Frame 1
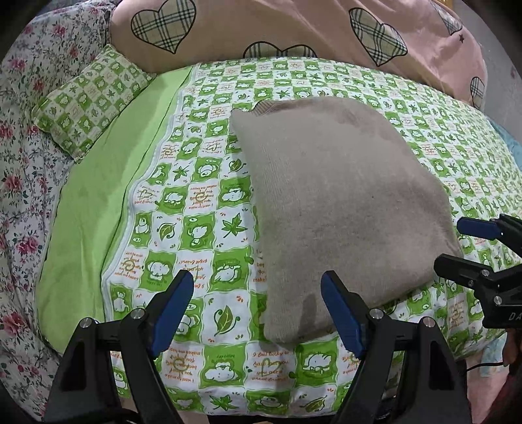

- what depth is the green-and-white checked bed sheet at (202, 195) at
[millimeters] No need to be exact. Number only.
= 245
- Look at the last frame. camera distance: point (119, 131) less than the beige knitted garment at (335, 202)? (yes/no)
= no
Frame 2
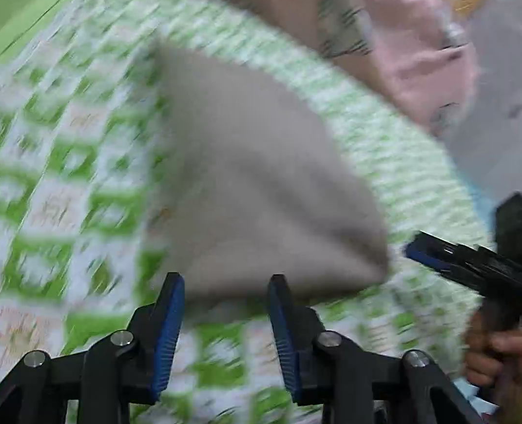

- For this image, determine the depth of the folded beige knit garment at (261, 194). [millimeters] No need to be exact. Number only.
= 237
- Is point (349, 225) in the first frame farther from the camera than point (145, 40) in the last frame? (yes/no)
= no
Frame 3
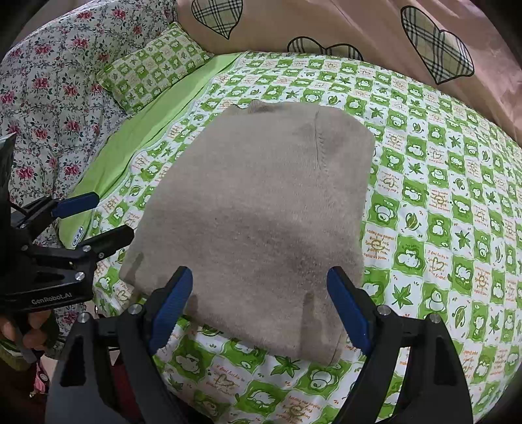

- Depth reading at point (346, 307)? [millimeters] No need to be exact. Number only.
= 83
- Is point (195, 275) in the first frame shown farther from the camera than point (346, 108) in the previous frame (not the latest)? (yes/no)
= no
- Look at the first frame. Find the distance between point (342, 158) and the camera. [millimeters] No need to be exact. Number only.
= 195
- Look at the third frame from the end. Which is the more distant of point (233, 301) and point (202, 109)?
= point (202, 109)
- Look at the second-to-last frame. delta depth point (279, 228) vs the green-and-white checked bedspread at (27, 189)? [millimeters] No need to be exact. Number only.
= 77
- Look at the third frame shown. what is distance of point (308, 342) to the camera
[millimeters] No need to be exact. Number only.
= 128
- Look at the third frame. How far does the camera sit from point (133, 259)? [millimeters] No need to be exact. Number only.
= 178
